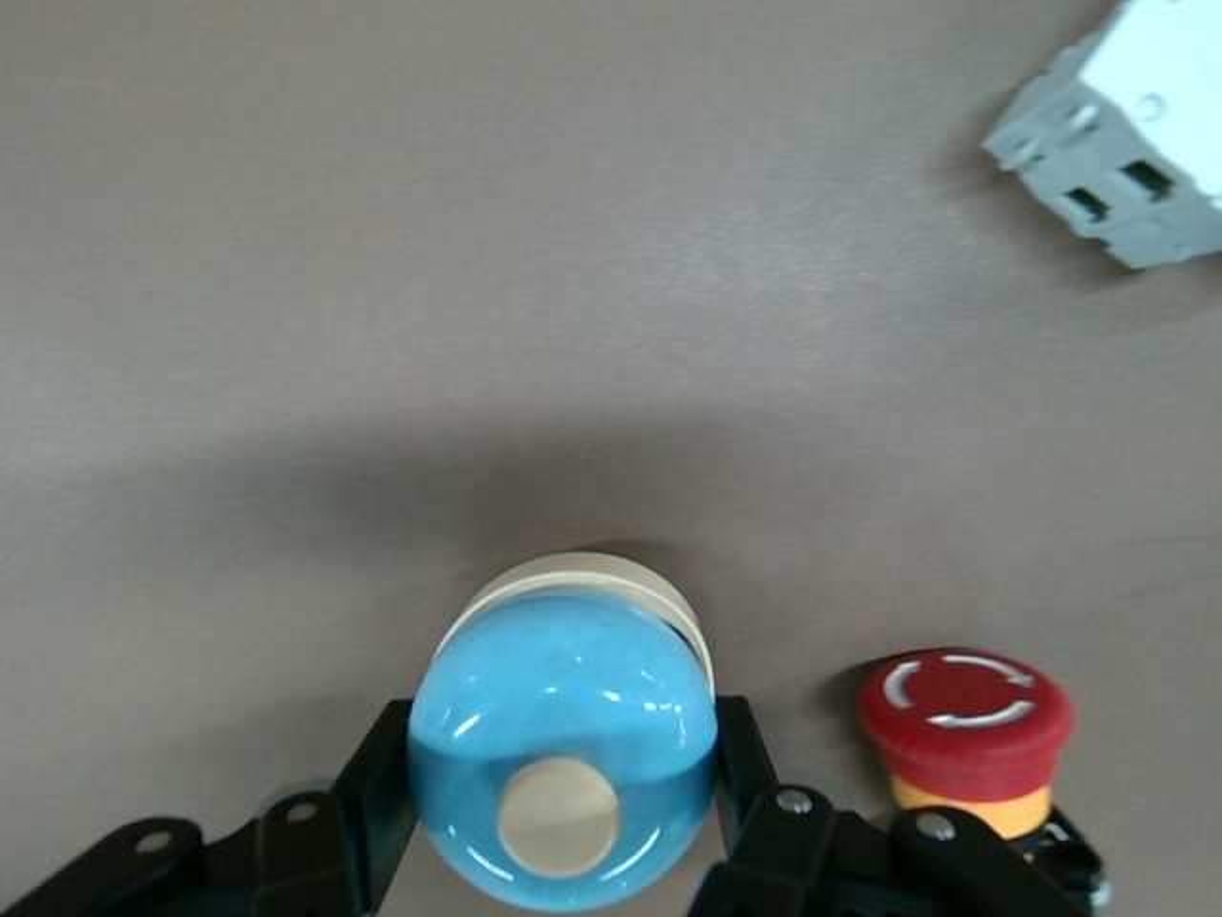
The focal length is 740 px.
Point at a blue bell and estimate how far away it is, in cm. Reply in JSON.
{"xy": [560, 763], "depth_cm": 11.6}
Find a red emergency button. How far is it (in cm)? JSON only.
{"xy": [963, 736], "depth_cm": 13.6}
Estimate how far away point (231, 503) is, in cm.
16.3
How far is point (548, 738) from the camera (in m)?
0.12
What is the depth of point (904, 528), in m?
0.16
